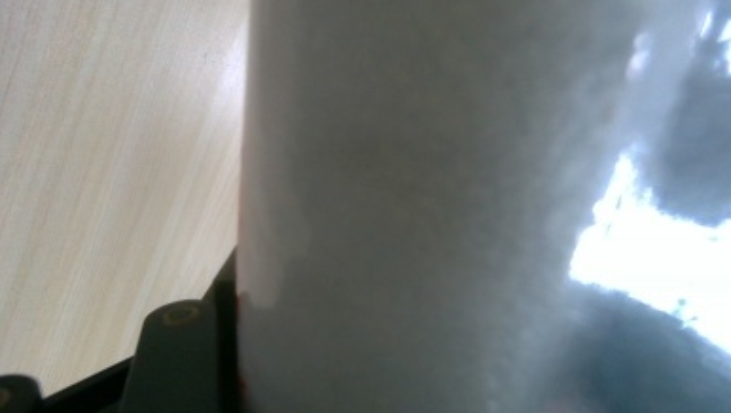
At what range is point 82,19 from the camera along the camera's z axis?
0.152 metres

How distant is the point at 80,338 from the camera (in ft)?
0.722

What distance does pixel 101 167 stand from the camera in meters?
0.188

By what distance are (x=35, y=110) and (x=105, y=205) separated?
0.061m

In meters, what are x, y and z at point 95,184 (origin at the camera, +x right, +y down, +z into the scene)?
(-0.127, -0.010, 0.188)

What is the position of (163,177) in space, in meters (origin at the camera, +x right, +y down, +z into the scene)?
(-0.115, -0.017, 0.230)

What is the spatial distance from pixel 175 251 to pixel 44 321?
0.288 ft

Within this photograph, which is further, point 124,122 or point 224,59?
point 224,59

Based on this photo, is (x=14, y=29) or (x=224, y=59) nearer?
(x=14, y=29)

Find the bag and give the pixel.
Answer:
(427,220)

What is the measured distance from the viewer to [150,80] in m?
0.194

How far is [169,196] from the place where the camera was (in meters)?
0.242

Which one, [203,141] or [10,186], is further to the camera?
[203,141]

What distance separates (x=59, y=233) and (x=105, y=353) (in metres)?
0.103

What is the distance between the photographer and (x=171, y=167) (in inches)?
9.18

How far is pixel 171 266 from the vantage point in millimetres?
274

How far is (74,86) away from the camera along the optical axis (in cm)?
16.0

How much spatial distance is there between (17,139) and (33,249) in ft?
0.169
